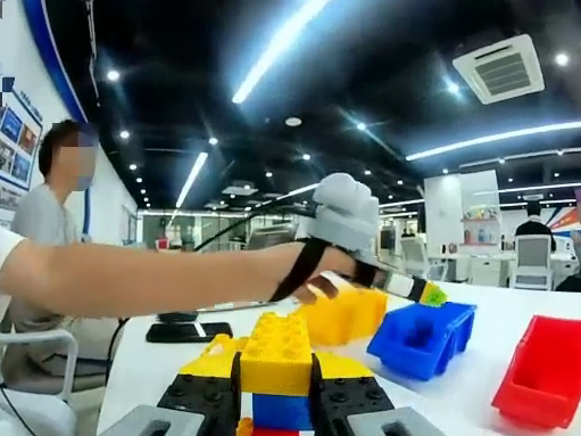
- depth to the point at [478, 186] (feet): 10.1
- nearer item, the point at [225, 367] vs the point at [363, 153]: point at [225, 367]
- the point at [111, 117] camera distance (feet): 8.4
